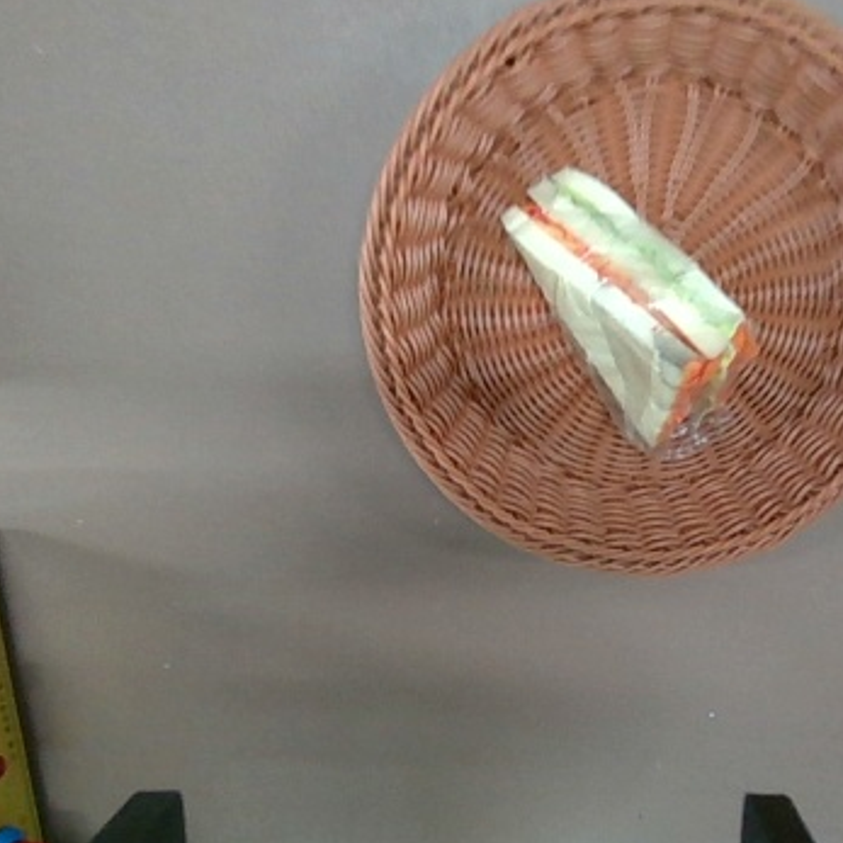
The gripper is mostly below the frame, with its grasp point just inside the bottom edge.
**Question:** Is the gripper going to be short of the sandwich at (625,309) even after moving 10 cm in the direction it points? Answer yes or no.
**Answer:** Yes

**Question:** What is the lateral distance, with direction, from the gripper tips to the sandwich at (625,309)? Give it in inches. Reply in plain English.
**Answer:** Seen from the wrist camera, the sandwich at (625,309) is offset from the fingertips by 2.0 in right.

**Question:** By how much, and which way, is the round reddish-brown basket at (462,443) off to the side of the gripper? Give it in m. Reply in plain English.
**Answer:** The sideways correction needed to align the end effector with the round reddish-brown basket at (462,443) is 0.028 m left.

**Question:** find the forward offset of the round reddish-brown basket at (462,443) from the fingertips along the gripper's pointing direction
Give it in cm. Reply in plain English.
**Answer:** Looking down the gripper's axis, the fingertips are behind the round reddish-brown basket at (462,443) by 35.7 cm.

